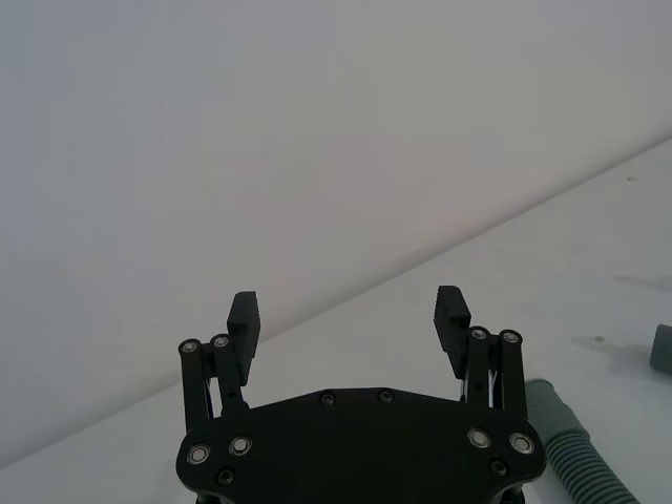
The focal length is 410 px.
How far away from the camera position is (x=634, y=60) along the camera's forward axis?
484 mm

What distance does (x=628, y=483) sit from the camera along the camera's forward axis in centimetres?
19.4

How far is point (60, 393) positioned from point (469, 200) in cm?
42.6

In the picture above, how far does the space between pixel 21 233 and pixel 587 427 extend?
35.9cm

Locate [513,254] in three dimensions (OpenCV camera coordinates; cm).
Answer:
(16.2, 0.1, 37.4)

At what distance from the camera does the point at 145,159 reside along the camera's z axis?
283mm

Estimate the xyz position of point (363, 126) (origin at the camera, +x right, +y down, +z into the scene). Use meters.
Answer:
(0.025, -0.110, 0.358)

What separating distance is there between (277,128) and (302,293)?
15.1 centimetres

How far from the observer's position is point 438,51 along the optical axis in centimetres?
36.8

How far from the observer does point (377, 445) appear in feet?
0.279

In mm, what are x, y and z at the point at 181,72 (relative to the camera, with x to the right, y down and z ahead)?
(-103, -121, 274)

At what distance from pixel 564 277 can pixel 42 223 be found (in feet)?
1.265

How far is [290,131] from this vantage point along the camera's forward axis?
0.327 meters

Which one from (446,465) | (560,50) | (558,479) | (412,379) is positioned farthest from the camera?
(560,50)

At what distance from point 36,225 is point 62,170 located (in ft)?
0.134

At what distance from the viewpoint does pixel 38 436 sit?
32.7cm

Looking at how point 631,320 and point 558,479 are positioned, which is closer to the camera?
point 558,479

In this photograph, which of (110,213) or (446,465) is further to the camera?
(110,213)

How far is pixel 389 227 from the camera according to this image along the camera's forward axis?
417 mm

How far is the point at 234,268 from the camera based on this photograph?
1.141ft

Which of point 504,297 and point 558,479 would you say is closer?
point 558,479

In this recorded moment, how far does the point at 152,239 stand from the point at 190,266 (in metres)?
0.036

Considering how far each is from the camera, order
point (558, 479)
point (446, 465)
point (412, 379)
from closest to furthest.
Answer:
1. point (446, 465)
2. point (558, 479)
3. point (412, 379)
